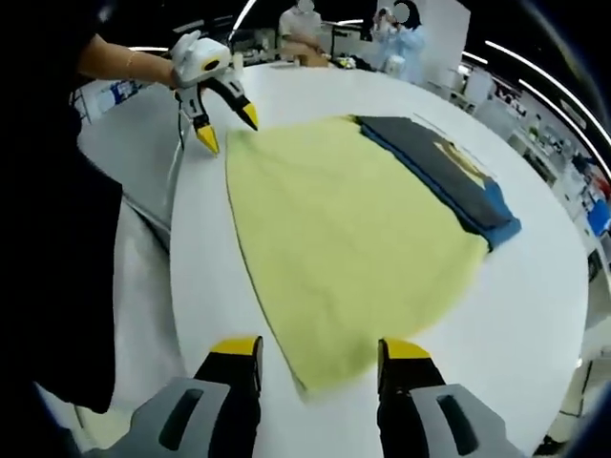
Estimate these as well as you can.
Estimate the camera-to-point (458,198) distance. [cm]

The depth is 21.3 cm.

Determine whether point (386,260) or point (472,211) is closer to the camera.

It looks like point (386,260) is nearer.

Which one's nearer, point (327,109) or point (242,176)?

Closer: point (242,176)

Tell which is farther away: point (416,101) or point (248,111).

Point (416,101) is further.

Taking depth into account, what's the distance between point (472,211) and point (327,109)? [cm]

Somewhere around 34.9 cm.

